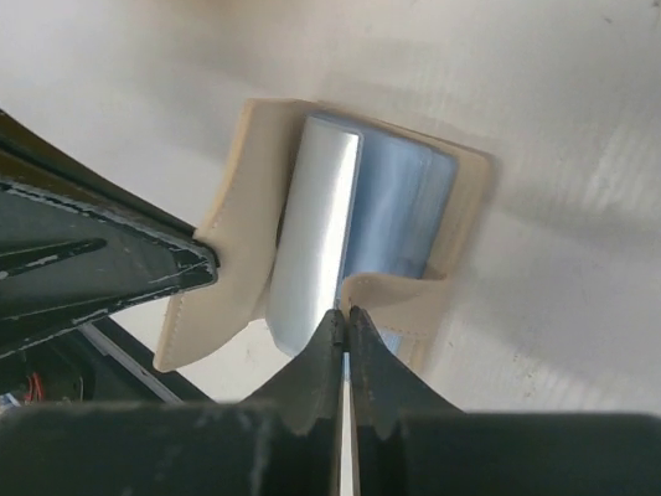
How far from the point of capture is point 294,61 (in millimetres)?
215

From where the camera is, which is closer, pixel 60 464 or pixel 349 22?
pixel 60 464

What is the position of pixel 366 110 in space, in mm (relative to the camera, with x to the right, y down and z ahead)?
(15, -55, 197)

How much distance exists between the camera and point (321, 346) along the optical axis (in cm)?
11.0

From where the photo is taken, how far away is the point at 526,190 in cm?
16.3

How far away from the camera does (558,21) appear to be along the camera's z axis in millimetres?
151

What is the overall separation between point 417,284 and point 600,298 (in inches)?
2.42

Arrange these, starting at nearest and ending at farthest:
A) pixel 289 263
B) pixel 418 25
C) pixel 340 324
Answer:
pixel 340 324 < pixel 418 25 < pixel 289 263

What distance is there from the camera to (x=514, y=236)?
168mm

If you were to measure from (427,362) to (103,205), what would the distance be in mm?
131

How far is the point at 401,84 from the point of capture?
18.6 centimetres

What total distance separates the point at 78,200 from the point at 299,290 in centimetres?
9.0

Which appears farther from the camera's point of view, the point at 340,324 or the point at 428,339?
the point at 428,339

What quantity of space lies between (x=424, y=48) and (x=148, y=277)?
0.415 feet

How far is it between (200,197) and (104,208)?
12.2cm

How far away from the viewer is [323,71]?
0.678 ft

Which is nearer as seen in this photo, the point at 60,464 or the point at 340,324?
the point at 60,464

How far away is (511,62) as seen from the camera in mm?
161

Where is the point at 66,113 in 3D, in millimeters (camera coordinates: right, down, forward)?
(-179, -91, 336)

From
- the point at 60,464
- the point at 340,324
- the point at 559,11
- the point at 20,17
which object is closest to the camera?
the point at 60,464

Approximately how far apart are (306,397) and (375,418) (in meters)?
0.017

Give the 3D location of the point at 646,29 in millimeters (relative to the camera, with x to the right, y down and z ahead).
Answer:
(92, -64, 137)

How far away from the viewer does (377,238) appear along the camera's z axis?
187 mm
